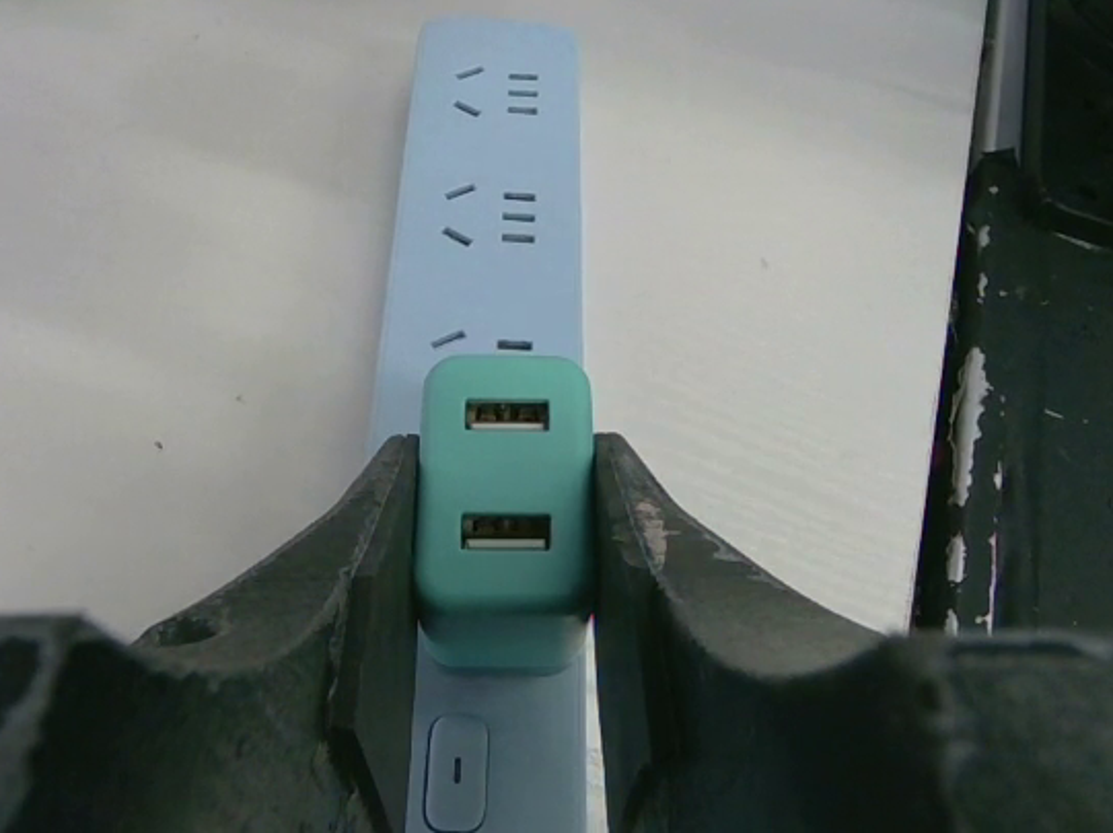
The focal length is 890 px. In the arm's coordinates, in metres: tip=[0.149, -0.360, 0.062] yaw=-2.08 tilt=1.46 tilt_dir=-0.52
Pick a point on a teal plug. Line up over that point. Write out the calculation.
Teal plug: pixel (505, 447)
Spot straight below the gripper: (510, 453)
Offset right in the picture ≈ -0.002 m
Offset up in the picture ≈ -0.008 m
Picture right, in the arm's axes = (cos(yaw), sin(yaw)) = (cos(-2.08), sin(-2.08)) = (-0.487, -0.873)
Picture up, in the arm's axes = (-sin(yaw), cos(yaw)) = (0.873, -0.487)
Move = offset right × picture right + offset up × picture up = -0.002 × (-0.487, -0.873) + (-0.008) × (0.873, -0.487) = (-0.006, 0.006) m
Target = tip + move = (0.149, -0.360) + (-0.006, 0.006) = (0.143, -0.354) m
Length of the move = √((-0.006)² + 0.006²) = 0.008 m
Lined up before the move (within 0.02 m)? 0.008 < 0.02, so yes
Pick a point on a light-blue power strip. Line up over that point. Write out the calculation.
Light-blue power strip: pixel (486, 231)
Spot straight below the gripper: (510, 453)
Offset right in the picture ≈ -0.004 m
Offset up in the picture ≈ 0.070 m
Picture right, in the arm's axes = (cos(yaw), sin(yaw)) = (cos(-2.08), sin(-2.08)) = (-0.487, -0.873)
Picture up, in the arm's axes = (-sin(yaw), cos(yaw)) = (0.873, -0.487)
Move = offset right × picture right + offset up × picture up = -0.004 × (-0.487, -0.873) + 0.070 × (0.873, -0.487) = (0.063, -0.031) m
Target = tip + move = (0.149, -0.360) + (0.063, -0.031) = (0.212, -0.391) m
Length of the move = √(0.063² + (-0.031)²) = 0.070 m
Lined up before the move (within 0.02 m)? 0.070 ≥ 0.02, so no
